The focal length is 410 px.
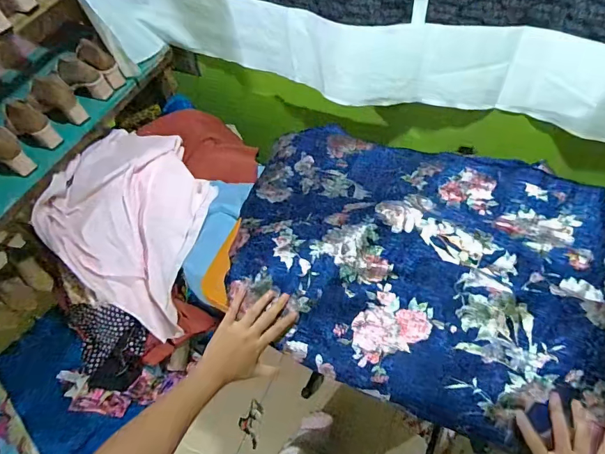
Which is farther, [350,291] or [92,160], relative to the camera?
[92,160]

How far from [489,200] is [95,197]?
0.973 meters

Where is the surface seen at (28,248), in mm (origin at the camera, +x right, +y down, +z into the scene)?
(-908, 71, 1382)

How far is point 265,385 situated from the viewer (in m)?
1.313

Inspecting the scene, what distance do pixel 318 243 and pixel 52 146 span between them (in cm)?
86.5

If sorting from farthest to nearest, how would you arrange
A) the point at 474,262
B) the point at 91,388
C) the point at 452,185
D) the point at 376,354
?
the point at 91,388 > the point at 452,185 > the point at 474,262 > the point at 376,354

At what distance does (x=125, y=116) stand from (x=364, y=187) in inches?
33.28

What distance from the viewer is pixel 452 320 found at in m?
0.605

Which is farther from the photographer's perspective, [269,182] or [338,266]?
[269,182]

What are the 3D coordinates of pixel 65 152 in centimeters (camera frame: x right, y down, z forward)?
(-64.5, -20.4, 113.0)

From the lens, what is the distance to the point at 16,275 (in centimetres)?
142.1

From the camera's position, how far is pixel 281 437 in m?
1.252

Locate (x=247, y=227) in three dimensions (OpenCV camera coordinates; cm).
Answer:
(-9.4, 0.1, 70.8)

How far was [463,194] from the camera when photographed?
77.0 cm

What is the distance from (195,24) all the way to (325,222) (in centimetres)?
93.0

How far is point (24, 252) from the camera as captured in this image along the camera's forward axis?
1.381 meters

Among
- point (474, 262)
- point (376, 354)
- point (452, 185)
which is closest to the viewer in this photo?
point (376, 354)

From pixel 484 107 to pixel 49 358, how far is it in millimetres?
1566

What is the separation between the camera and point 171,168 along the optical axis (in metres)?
1.098

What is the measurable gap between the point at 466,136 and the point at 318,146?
0.549 metres

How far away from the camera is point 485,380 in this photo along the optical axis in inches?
21.86

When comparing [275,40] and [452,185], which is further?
[275,40]

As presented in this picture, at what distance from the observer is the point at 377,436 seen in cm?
118.9
